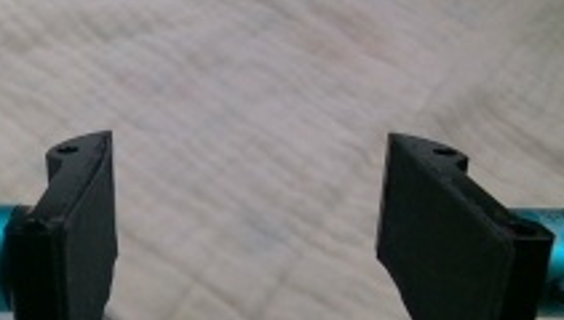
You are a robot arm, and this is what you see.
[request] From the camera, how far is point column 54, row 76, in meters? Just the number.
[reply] 0.206
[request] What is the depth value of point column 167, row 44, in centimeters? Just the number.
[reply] 23.1
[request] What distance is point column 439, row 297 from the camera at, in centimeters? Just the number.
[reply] 8.9
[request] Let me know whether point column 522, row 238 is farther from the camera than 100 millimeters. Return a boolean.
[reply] false
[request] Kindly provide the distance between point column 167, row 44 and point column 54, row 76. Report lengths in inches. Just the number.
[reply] 1.9
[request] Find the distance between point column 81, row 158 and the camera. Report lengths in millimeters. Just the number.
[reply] 88
